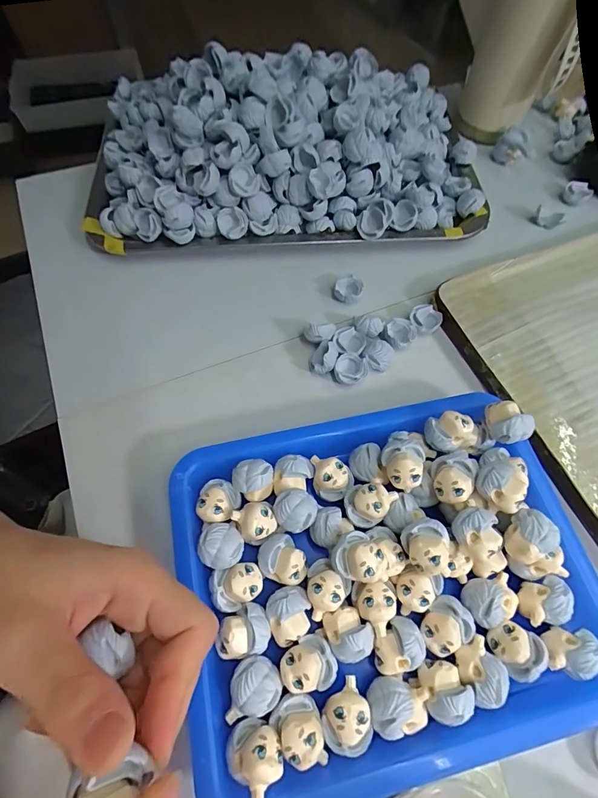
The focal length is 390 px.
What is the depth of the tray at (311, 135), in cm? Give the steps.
Edge pixels: (82, 226), (490, 209)
Physical size ≈ 36.5 cm
Apparent size = √((490 − 82)² + (226 − 209)²) = 408 px
Depth = focal length × physical size / apparent size = 390 × 36.5 / 408 = 34.9 cm
